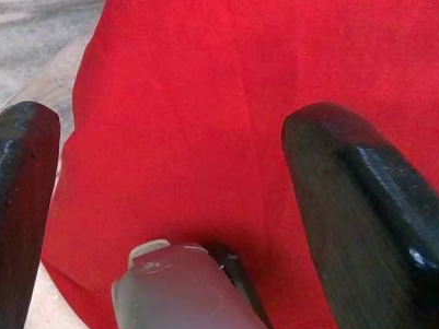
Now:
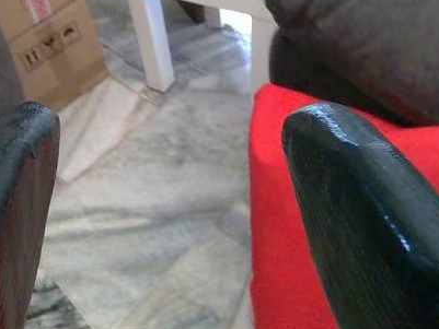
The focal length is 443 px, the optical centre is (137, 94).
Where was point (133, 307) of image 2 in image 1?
[9, 99]
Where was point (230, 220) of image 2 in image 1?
hidden
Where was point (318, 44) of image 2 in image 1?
out of view
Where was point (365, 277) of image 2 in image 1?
on the gripper
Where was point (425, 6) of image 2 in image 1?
out of view
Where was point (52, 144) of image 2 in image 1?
on the gripper
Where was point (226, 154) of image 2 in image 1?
out of view
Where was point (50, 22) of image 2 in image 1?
out of view
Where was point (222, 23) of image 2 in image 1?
out of view
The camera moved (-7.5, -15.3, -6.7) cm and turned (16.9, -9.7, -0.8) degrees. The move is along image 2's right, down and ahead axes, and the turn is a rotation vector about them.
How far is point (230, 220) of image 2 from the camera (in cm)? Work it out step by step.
Same point in image 1: hidden, so can't triangulate
Depth by eye ≈ 81.5 cm
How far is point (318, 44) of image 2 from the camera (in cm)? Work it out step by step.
Same point in image 1: out of view, so can't triangulate
Depth by eye ≈ 37.2 cm
